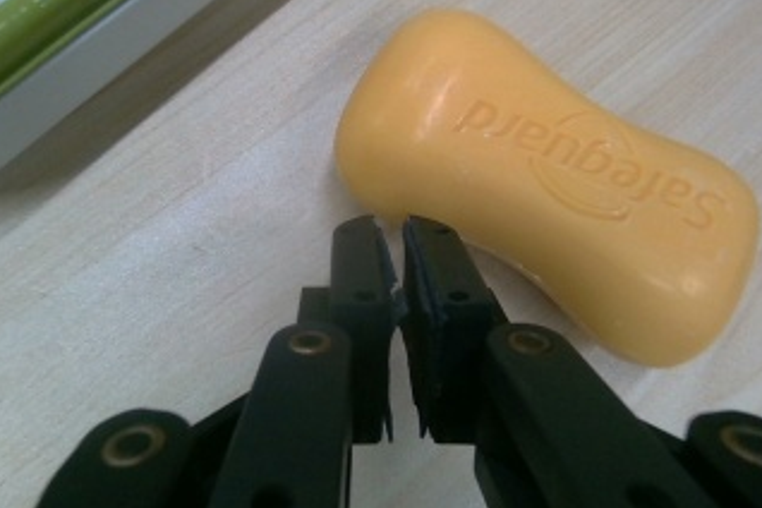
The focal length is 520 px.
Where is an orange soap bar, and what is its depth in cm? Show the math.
Pixel: (480, 149)
Edge pixels: (362, 76), (739, 296)
Apparent size = √((739 - 362)² + (296 - 76)²) = 436 px
True size ≈ 8.7 cm
Distance = focal length · true size / apparent size = 520 · 8.7 / 436 = 10.4 cm
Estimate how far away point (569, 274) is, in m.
0.106
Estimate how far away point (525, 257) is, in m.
0.094
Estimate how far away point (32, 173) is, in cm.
11.6
